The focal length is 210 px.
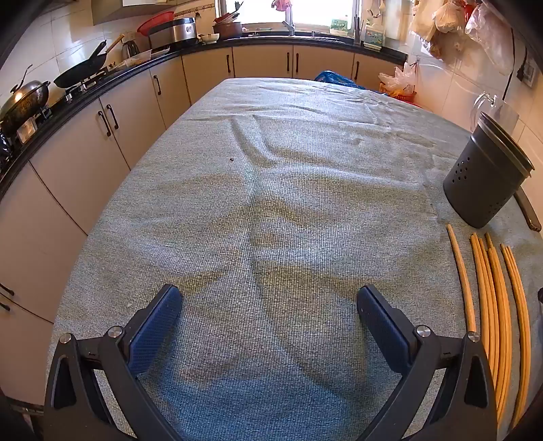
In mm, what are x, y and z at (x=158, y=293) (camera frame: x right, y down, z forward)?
(-59, 36, 94)

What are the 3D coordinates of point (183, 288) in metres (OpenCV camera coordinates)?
(-0.052, 0.037, 0.113)

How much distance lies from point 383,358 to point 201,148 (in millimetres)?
235

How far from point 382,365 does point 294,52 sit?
137.1 cm

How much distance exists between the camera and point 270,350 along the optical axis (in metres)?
0.094

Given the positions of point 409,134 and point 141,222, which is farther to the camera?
point 409,134

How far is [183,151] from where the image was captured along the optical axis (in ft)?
0.649

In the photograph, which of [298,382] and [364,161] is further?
[364,161]

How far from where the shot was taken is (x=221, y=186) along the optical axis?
16.3 centimetres

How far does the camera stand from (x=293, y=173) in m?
0.173

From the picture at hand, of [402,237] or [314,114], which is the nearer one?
[402,237]

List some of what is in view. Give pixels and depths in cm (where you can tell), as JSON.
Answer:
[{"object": "grey-green tablecloth", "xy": [272, 204], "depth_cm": 15.2}, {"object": "dark grey perforated utensil holder", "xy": [485, 176]}]

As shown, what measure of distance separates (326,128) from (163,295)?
0.239 meters

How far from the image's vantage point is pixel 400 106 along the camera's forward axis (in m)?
0.319

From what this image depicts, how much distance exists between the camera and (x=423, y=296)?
0.107 m

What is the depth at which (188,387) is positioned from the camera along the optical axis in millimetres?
79

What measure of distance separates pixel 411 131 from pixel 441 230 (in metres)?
0.202

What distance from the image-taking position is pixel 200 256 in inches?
4.98
